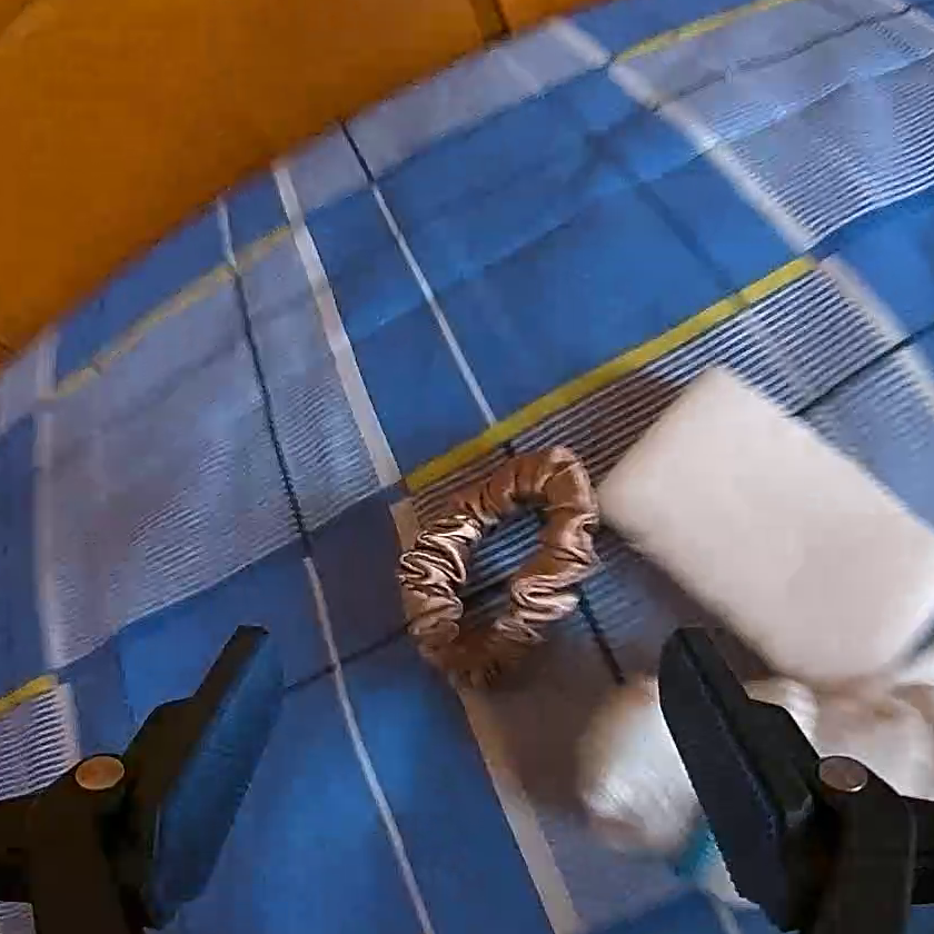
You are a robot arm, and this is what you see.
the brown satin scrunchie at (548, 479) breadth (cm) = 6.5
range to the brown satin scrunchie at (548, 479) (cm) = 18.6
